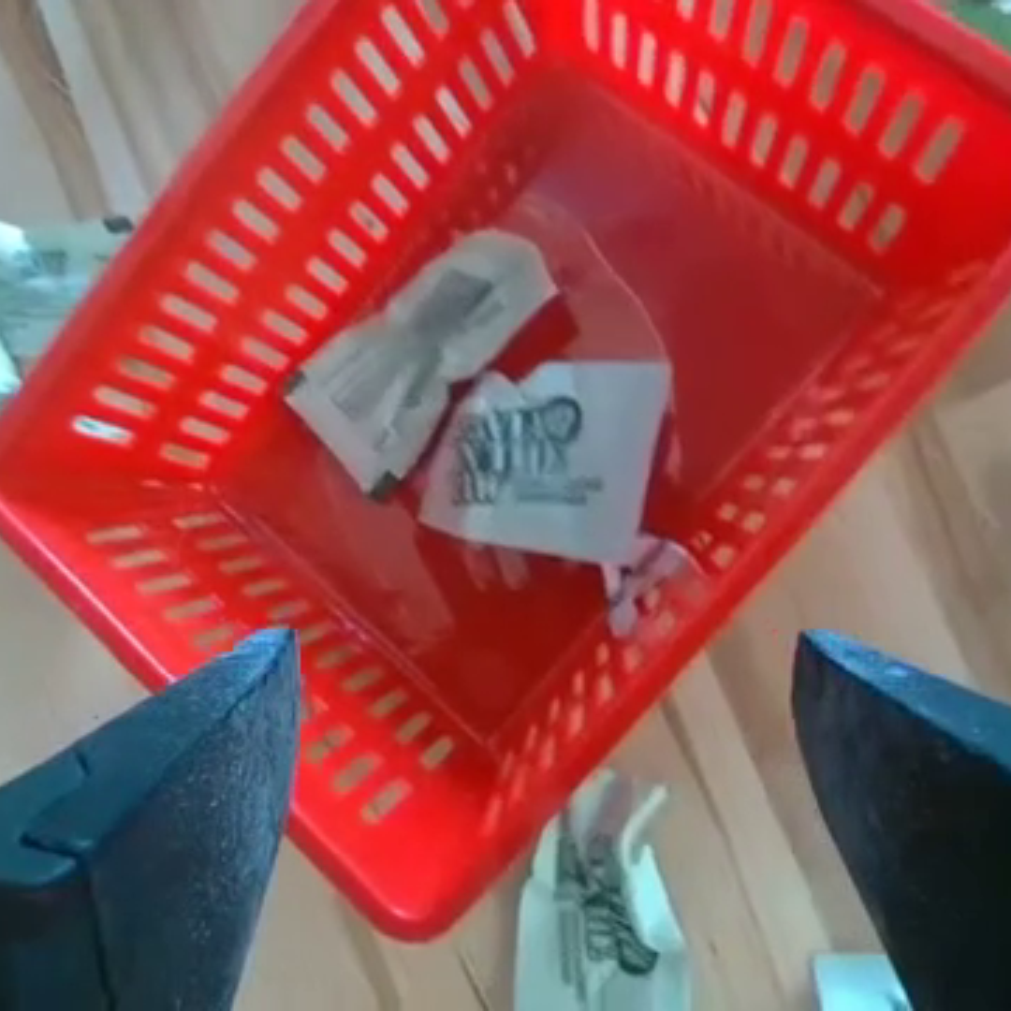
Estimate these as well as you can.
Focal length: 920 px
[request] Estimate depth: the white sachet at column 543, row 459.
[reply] 18.3 cm.
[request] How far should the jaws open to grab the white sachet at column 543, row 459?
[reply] 4.3 cm.
